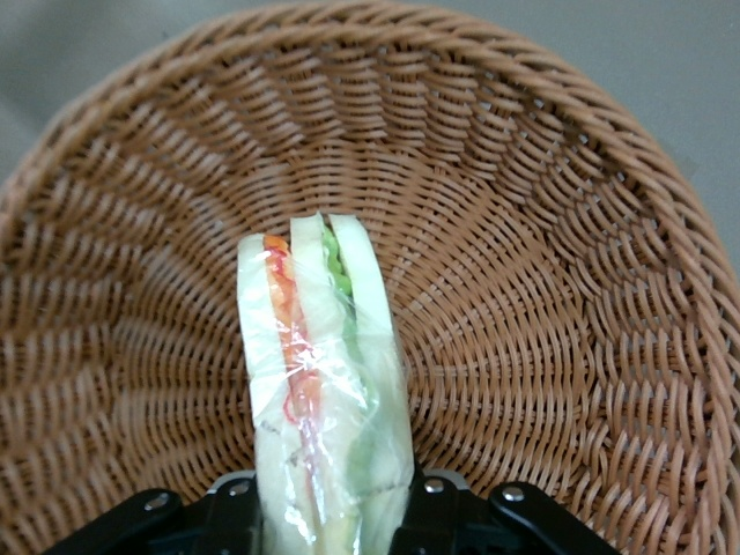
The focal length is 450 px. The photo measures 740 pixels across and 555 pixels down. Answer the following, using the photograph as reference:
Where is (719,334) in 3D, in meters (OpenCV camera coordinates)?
(0.121, 0.018, 0.156)

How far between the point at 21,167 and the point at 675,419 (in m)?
0.259

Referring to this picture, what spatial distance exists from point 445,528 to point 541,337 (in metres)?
0.125

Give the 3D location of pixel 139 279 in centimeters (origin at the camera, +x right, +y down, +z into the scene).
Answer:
(-10.8, -0.2, 20.5)

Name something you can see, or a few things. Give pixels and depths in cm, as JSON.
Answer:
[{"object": "sandwich", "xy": [325, 382], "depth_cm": 12.9}, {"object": "reddish-brown wicker basket", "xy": [555, 231], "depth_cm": 19.3}]

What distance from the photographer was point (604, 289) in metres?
0.187

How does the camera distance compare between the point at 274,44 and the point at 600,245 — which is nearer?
the point at 274,44

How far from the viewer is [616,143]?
15.3cm

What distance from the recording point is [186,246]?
0.660 feet

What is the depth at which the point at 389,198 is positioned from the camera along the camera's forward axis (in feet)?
0.651

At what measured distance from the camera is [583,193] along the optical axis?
175 millimetres

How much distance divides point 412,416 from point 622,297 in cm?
10.2

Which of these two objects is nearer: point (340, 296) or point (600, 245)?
point (340, 296)

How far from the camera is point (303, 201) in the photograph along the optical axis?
20.1 cm

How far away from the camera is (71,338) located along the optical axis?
7.57 inches

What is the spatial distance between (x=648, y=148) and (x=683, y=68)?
0.102 metres

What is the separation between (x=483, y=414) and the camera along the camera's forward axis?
201mm

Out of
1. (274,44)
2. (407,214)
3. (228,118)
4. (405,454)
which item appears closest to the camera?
(405,454)
